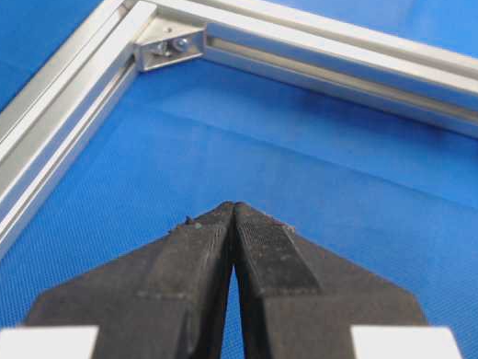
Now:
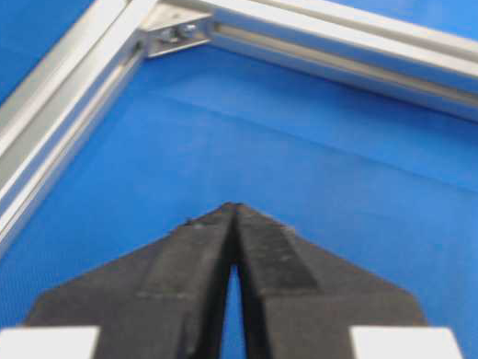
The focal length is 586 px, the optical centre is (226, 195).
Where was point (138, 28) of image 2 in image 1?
[132, 42]
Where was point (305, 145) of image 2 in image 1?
[297, 158]
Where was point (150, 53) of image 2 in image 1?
[143, 67]
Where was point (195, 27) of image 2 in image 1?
[188, 41]
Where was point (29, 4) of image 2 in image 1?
[26, 17]
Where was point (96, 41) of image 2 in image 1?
[91, 55]
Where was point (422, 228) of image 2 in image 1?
[412, 241]
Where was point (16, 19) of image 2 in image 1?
[12, 32]
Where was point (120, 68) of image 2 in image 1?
[114, 81]
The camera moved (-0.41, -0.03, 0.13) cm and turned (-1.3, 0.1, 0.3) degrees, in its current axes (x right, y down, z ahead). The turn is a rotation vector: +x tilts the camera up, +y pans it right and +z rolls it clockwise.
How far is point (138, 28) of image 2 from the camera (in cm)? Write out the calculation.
Match in image 1: (132, 42)
Lens distortion: small
Without the rotation = (132, 42) rotated by (1.3, -0.1, -0.3) degrees = (130, 28)
Parallax in x = 130 - 138 = -8 px, too small to triangulate
Depth by eye ≈ 28.7 cm
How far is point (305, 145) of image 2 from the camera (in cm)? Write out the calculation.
Match in image 1: (297, 158)
Lens distortion: small
Without the rotation = (297, 158) rotated by (1.3, -0.1, -0.3) degrees = (296, 144)
Parallax in x = 296 - 305 = -9 px, too small to triangulate
Depth by eye ≈ 27.4 cm
